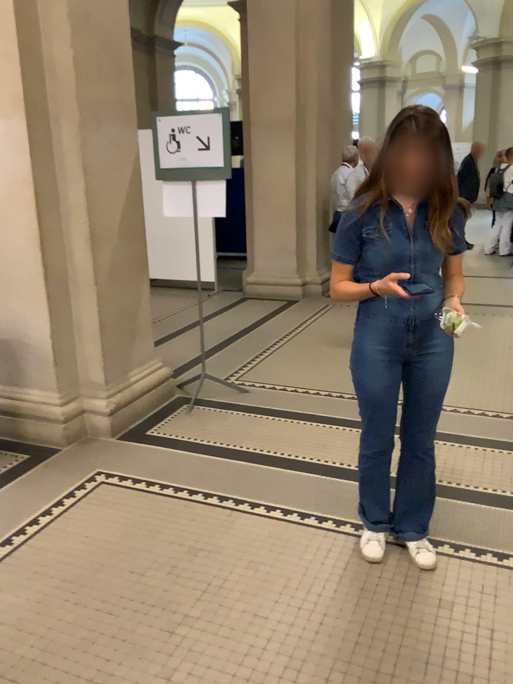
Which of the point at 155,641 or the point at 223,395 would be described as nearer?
the point at 155,641

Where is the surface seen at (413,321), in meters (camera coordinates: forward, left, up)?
(2.16, -0.54, 0.07)

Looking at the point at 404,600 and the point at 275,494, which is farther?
the point at 275,494

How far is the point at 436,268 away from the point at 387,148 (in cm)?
45

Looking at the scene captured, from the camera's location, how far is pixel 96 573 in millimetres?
2367

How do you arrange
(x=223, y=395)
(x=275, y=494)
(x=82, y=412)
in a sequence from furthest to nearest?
(x=223, y=395), (x=82, y=412), (x=275, y=494)

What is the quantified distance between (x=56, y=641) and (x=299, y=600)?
82cm

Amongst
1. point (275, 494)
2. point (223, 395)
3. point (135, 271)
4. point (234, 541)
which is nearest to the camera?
point (234, 541)

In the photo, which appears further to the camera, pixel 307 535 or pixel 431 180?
pixel 307 535

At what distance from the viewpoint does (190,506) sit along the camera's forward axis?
9.28 ft

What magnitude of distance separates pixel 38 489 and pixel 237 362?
2.03m

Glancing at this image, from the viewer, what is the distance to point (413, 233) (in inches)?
82.9

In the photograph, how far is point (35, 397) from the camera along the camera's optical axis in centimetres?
349

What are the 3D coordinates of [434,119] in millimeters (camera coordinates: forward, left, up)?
(1949, -559, 701)

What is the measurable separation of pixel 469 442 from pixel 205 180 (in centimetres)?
218

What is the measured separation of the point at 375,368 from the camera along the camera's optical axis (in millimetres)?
2205

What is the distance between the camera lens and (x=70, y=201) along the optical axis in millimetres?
3272

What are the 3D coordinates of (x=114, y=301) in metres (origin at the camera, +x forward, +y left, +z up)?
(3.69, 0.84, 0.24)

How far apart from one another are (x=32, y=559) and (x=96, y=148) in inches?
83.9

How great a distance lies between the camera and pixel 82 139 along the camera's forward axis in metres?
3.25

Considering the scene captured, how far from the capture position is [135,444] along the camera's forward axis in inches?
136

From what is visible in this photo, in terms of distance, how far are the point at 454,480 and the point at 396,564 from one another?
74cm

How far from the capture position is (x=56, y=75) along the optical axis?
10.1ft
